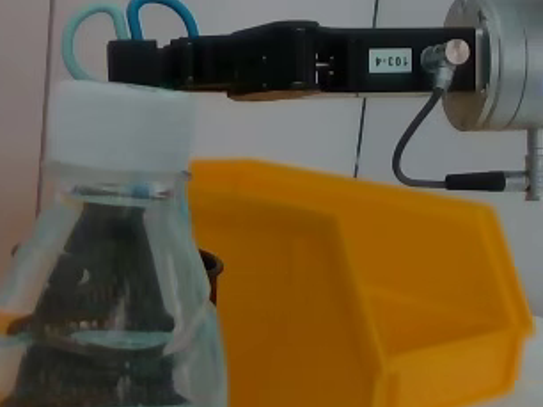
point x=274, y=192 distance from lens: 26 inches
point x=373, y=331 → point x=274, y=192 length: 8 inches
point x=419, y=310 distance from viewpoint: 23 inches
